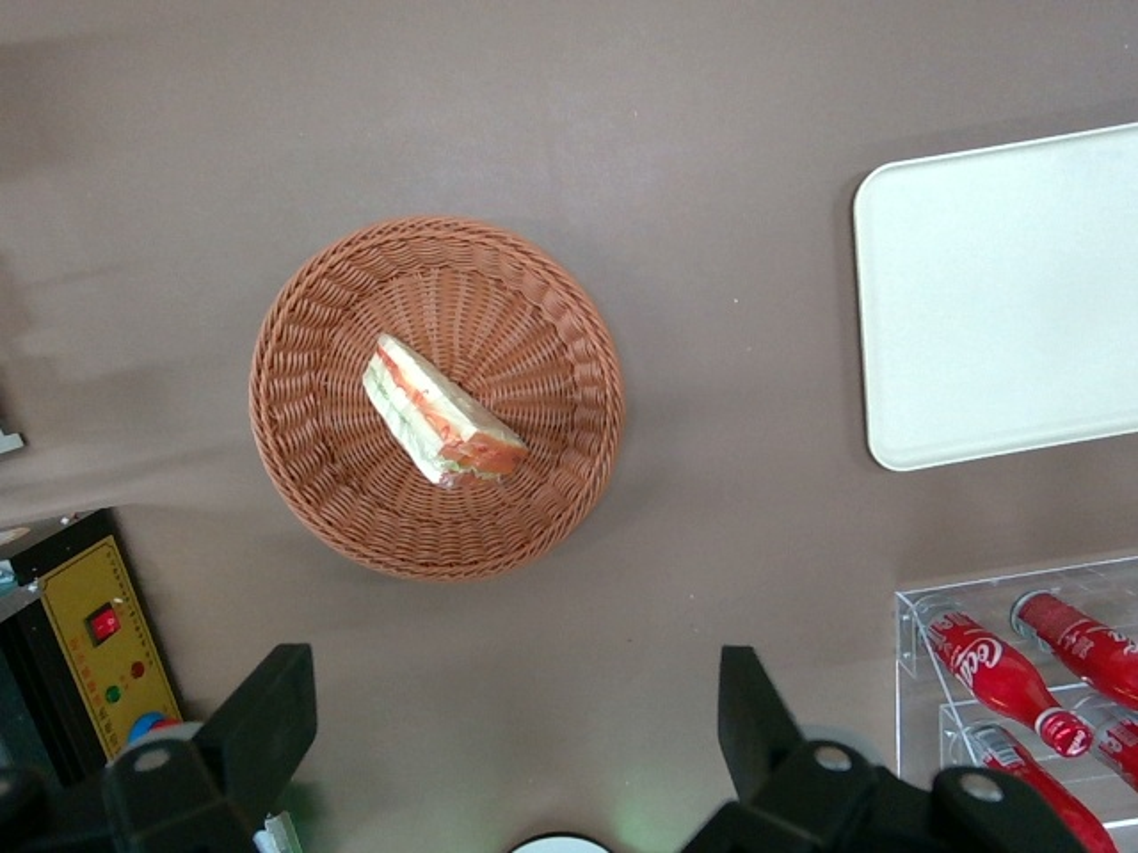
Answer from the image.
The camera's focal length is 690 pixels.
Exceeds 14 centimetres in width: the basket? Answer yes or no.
yes
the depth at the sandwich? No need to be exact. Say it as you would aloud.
forty-nine centimetres
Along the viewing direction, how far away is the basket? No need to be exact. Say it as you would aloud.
fifty-eight centimetres
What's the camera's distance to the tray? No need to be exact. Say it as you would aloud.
fifty-nine centimetres
